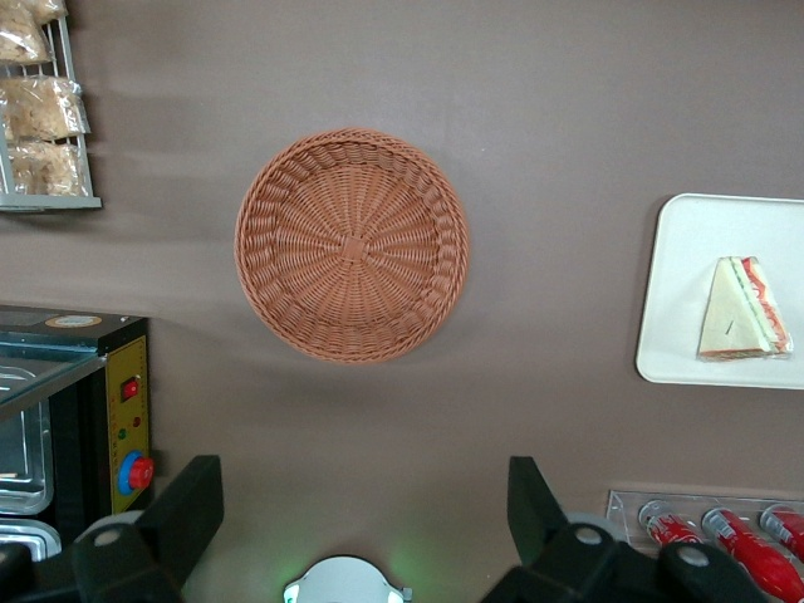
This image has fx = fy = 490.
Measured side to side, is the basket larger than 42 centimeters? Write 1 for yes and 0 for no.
0
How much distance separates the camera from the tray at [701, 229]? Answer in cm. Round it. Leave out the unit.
65
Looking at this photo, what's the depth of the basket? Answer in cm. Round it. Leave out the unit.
65
